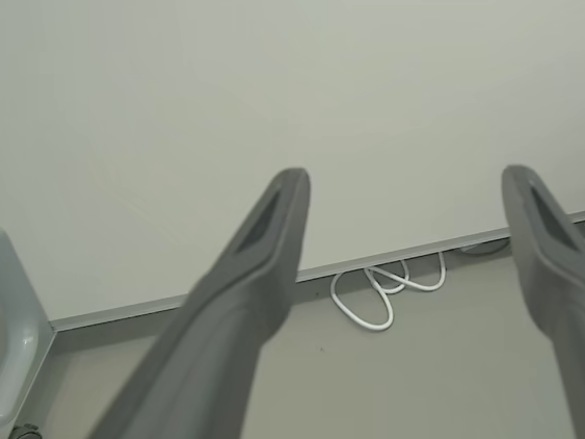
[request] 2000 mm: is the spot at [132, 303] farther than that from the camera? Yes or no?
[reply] No
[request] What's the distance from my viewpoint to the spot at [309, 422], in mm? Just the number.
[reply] 704
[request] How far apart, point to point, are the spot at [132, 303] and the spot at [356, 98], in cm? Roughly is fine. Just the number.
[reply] 45
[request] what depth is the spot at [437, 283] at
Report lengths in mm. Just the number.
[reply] 859
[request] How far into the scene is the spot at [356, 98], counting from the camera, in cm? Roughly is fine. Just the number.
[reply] 68
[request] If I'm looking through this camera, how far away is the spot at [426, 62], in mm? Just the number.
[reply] 657
